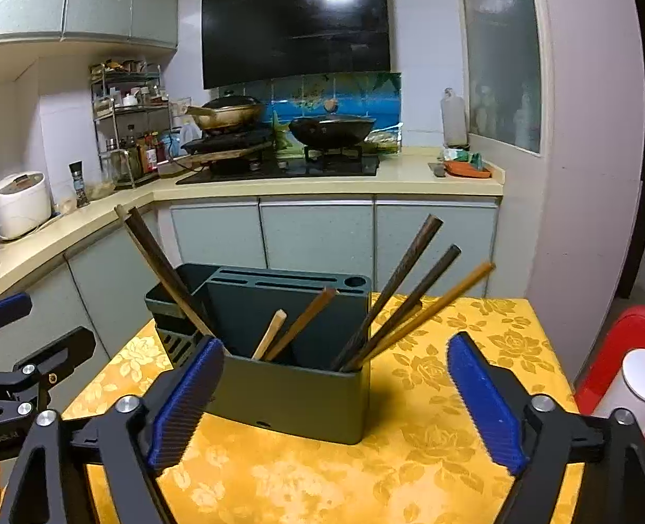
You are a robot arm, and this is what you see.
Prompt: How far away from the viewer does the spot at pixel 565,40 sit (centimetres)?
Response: 40.1 centimetres

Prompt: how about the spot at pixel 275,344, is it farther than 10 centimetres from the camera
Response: yes

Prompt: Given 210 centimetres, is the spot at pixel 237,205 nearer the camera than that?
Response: yes

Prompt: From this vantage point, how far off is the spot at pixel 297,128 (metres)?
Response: 1.045 metres

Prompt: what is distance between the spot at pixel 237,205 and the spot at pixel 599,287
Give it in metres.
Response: 1.118 metres

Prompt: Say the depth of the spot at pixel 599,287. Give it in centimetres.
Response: 61.7 centimetres

